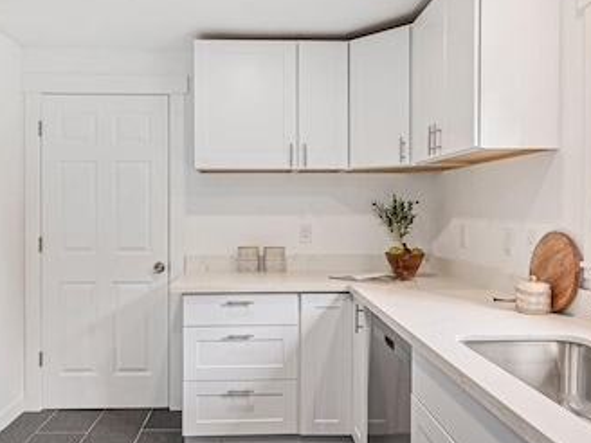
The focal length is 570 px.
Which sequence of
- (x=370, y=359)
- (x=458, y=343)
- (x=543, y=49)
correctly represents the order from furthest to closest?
(x=370, y=359), (x=543, y=49), (x=458, y=343)

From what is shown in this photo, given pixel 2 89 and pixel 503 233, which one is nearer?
pixel 503 233

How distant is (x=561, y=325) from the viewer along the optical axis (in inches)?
75.8

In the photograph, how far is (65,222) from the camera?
3613mm

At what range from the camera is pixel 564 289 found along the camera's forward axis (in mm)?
2102

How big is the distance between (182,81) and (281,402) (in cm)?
205

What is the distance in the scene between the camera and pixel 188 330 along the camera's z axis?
296 cm

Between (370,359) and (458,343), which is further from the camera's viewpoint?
(370,359)

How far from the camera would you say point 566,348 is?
1770 mm

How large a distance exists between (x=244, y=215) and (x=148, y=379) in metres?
1.21

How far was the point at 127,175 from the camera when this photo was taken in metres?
3.64

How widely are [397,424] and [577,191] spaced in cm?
105

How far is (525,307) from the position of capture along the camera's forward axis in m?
2.14

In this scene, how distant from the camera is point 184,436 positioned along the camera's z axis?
9.76 ft

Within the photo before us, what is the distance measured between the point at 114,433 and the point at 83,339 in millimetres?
672

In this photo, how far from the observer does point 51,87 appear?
3.57 m

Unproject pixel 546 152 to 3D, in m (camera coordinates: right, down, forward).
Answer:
(0.97, -0.27, 2.26)

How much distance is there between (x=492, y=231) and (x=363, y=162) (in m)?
0.83

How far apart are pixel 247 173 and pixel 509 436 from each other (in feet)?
8.76

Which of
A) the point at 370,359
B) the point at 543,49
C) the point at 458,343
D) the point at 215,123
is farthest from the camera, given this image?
the point at 215,123

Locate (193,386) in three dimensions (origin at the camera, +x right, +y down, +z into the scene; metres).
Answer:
(-0.53, 0.85, 2.96)

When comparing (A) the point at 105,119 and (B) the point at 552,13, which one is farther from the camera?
(A) the point at 105,119

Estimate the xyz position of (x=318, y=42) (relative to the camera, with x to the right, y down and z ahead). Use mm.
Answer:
(125, -1033, 3300)
